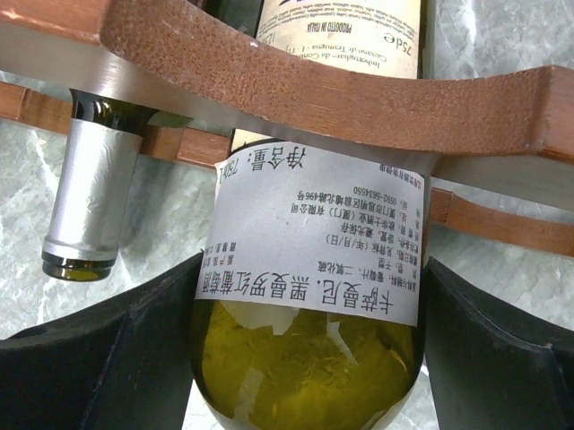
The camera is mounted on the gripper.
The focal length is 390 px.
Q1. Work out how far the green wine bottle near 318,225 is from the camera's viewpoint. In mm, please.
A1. It's about 100 mm away.

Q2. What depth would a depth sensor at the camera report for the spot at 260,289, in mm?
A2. About 99 mm.

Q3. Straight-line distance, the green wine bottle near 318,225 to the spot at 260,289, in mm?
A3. About 22 mm, straight-line.

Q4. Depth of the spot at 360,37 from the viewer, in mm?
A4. Approximately 117 mm.

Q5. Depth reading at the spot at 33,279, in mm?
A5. Close to 218 mm.

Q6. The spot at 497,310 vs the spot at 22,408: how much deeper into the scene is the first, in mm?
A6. by 23 mm

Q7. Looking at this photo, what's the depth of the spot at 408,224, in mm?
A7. Around 108 mm.

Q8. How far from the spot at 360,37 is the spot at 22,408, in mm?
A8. Somewhere around 118 mm.

